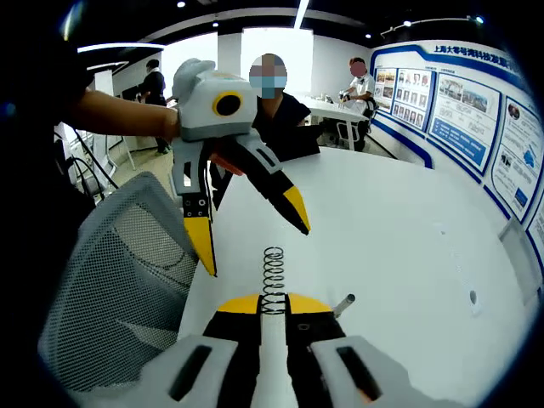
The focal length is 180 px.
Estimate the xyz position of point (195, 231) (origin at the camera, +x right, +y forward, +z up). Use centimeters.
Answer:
(-6.6, 13.8, -1.7)

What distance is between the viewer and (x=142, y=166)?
90.39 inches

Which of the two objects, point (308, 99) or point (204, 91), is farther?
point (308, 99)

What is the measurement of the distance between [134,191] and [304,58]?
455.3 centimetres

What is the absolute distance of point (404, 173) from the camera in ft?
1.912

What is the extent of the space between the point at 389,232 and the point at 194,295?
397 mm

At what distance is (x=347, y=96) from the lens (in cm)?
200.7

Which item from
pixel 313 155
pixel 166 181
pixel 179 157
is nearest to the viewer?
pixel 179 157

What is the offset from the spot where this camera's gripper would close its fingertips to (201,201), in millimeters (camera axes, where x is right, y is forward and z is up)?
(-67, 18, 69)

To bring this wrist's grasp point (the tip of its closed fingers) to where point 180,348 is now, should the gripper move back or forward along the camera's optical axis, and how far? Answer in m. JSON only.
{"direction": "back", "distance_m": 0.081}

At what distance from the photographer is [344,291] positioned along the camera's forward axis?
9.49 inches

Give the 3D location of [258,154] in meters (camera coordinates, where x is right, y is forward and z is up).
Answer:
(-0.017, 0.183, 0.060)

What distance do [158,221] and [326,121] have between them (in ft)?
8.237

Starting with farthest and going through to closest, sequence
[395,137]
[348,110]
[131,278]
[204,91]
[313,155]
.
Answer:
1. [395,137]
2. [348,110]
3. [313,155]
4. [131,278]
5. [204,91]

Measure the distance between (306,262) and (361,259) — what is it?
10.3 cm

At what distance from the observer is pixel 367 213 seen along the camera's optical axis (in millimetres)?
382

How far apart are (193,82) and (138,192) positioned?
177 mm

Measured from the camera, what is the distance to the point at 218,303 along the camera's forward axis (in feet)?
0.723

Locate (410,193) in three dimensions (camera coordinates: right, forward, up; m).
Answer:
(0.452, 0.471, 0.058)

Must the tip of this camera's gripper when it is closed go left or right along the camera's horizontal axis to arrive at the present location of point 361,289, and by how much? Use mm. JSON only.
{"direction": "right", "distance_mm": 133}

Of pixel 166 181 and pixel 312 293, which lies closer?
pixel 312 293

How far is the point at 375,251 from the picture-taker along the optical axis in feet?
0.984

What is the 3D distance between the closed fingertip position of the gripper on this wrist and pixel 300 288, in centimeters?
13.5

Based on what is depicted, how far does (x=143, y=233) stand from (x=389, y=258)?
0.425 meters

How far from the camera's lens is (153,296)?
0.207 metres

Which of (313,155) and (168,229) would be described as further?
(313,155)

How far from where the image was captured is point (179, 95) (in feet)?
0.398
